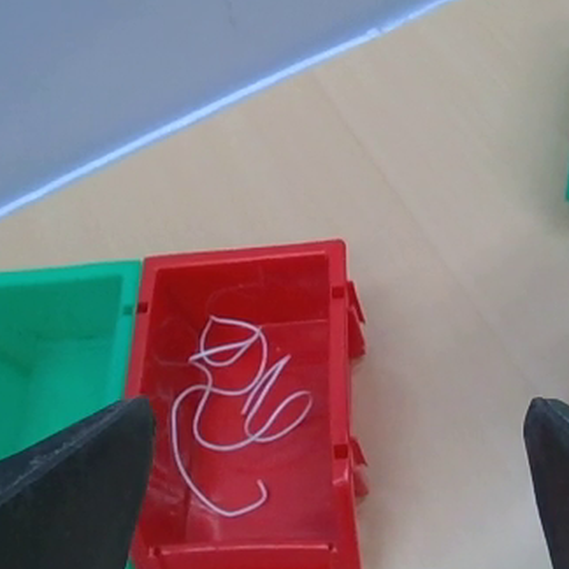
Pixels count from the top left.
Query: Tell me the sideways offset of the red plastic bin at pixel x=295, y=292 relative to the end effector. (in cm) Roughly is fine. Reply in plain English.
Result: The left/right gap between the gripper fingers and the red plastic bin at pixel x=295, y=292 measures 3 centimetres to the left.
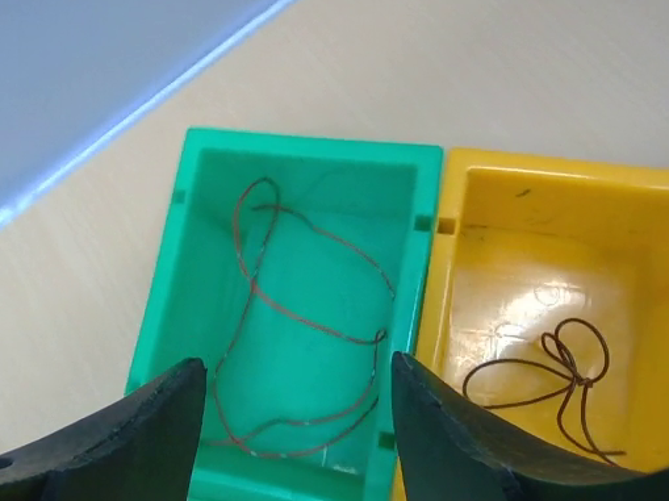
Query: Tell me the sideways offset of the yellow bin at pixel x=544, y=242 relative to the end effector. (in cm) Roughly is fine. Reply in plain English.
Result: The left/right gap between the gripper fingers and the yellow bin at pixel x=544, y=242 measures 13 centimetres to the right.
